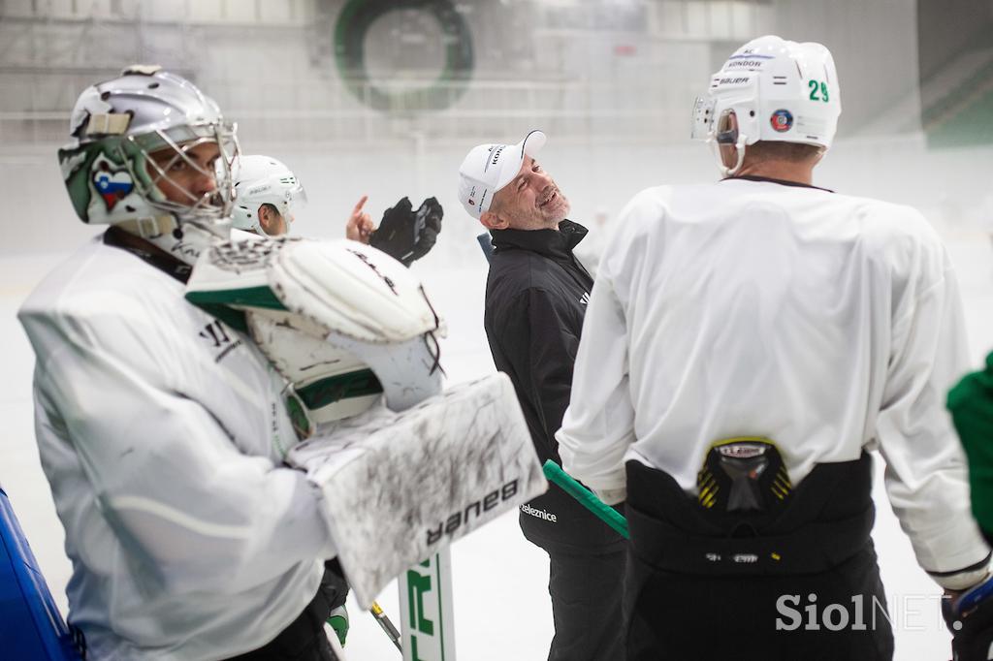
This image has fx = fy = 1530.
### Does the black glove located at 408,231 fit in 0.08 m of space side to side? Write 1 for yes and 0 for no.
0

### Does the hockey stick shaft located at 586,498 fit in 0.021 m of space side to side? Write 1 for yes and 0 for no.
0

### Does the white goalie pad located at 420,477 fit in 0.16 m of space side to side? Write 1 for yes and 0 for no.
0

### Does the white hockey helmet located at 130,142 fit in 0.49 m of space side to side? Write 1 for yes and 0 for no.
1

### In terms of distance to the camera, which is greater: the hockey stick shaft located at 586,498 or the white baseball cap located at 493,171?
white baseball cap

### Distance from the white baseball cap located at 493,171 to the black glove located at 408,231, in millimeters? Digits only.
261

